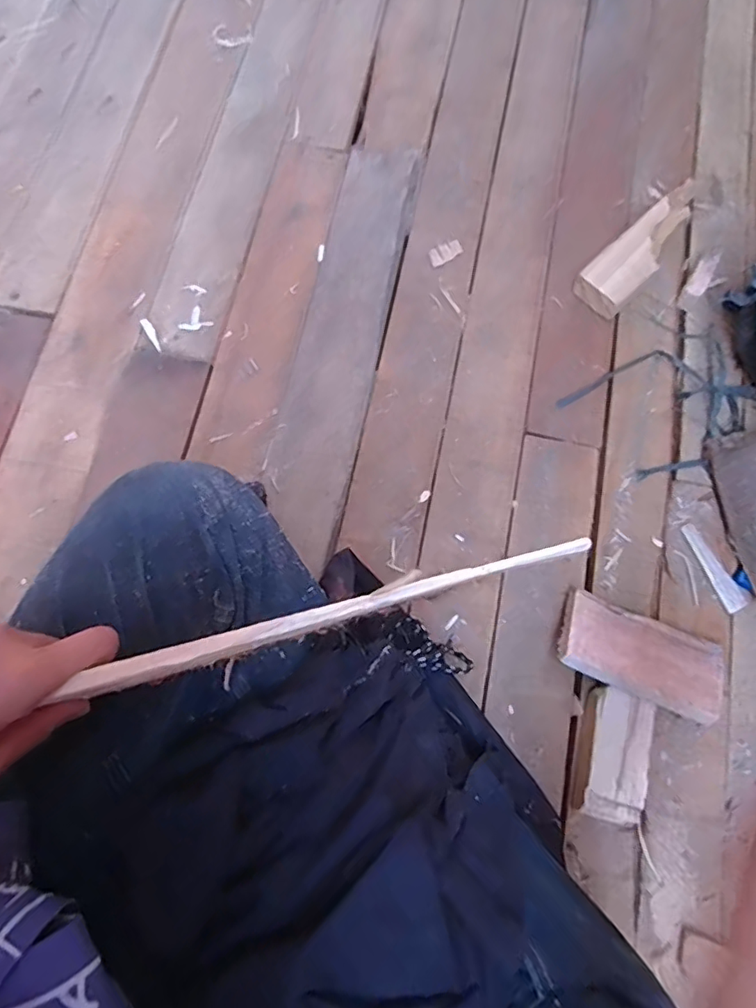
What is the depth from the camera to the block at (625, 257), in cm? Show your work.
Opposite edges: (694, 182), (578, 298)
Real size across the view: about 19.8 cm
Apparent size = sqrt((694 - 578)^2 + (298 - 182)^2) = 164 px
Focal length: about 550 px
Depth = focal length * real size / apparent size = 550 * 19.8 / 164 = 66.4 cm
